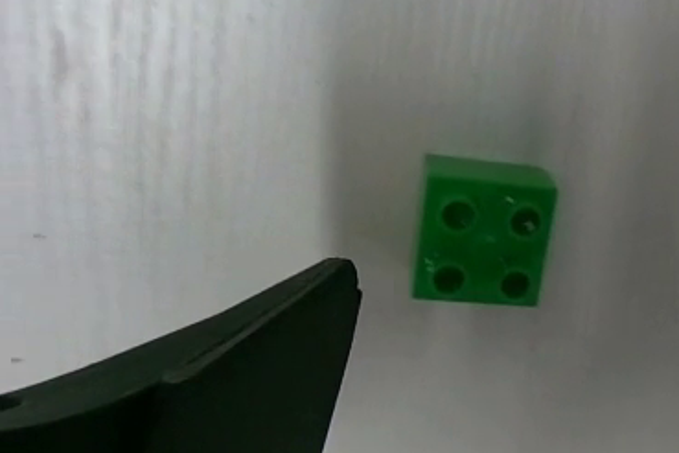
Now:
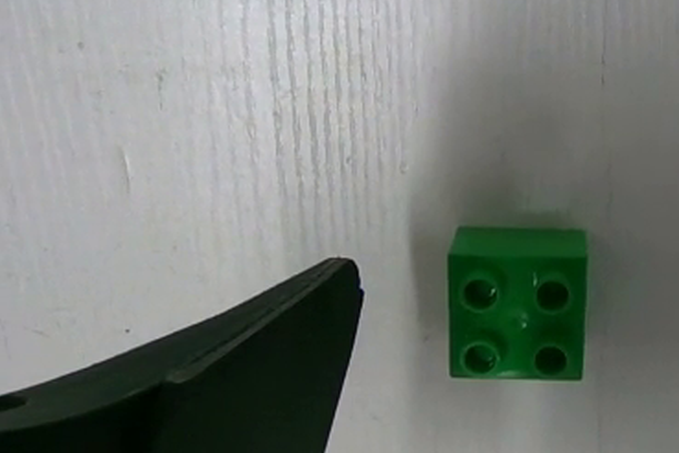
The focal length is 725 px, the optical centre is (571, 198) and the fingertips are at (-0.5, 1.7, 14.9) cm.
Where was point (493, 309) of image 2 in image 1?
[467, 231]
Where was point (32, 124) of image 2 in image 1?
out of view
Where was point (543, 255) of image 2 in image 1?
[518, 184]
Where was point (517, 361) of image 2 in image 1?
[484, 284]
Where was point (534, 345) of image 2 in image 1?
[502, 269]
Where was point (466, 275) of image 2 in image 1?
[444, 197]
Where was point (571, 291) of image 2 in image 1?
[542, 220]
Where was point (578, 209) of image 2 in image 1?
[543, 146]
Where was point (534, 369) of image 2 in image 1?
[499, 292]
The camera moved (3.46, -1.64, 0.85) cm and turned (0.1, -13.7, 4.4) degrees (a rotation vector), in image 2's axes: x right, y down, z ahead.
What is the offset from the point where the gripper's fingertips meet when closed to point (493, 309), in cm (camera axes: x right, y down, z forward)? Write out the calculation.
In image 1: (467, 231)
Lens distortion: small
Corrected for the turn = (467, 231) rotated by (-0.1, 13.7, -4.4) degrees = (644, 233)
Parallax in x = 644 - 493 = 151 px
Pixels from centre = 644 - 571 = 73 px
Depth = (focal length · move right - pixels from centre · move ahead) / parallax = (725 · 3.46 - 73 · 0.85) / 151 = (2508.5 - 62.05) / 151 = 2446.45 / 151 = 16.2 cm
Right of the camera = (x - centre x) · depth / focal length = (493 - 571) · 16.2 / 725 = -1.7 cm
Down from the camera = (y - centre y) · depth / focal length = (309 - 198) · 16.2 / 725 = 2.5 cm
From the fingertips = (right, down, depth) - fingertips = (-1.7, 2.5, 16.2) - (-0.5, 1.7, 14.9) = (-1.2, 0.8, 1.3) cm
Between the fingers? maybe
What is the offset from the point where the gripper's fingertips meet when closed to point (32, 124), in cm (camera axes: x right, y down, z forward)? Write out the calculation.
In image 1: out of view, so can't triangulate
Depth by eye ≈ 16.8 cm
Right of the camera ≈ -12.7 cm
Down from the camera ≈ -1.7 cm
From the fingertips = (right, down, depth) - fingertips = (-12.7, -1.7, 16.8) - (-0.5, 1.7, 14.9) = (-12.2, -3.4, 1.9) cm
Between the fingers? no
